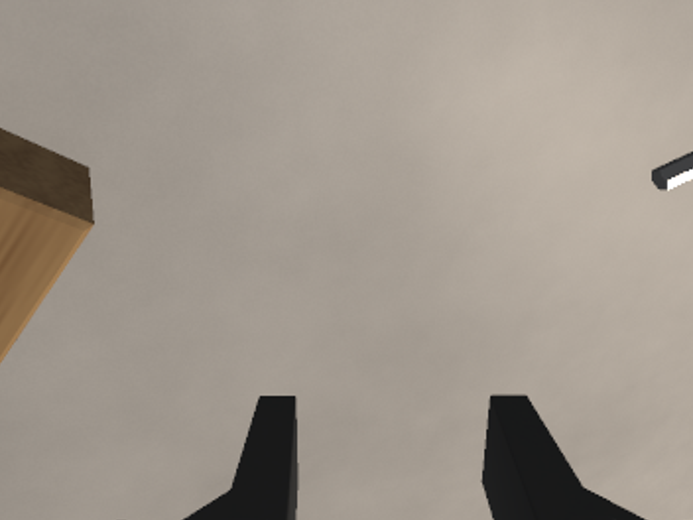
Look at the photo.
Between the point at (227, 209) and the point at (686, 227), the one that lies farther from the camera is the point at (686, 227).
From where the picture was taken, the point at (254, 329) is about 20.9 centimeters away.
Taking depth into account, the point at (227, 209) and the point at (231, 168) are 1.3 centimeters apart.
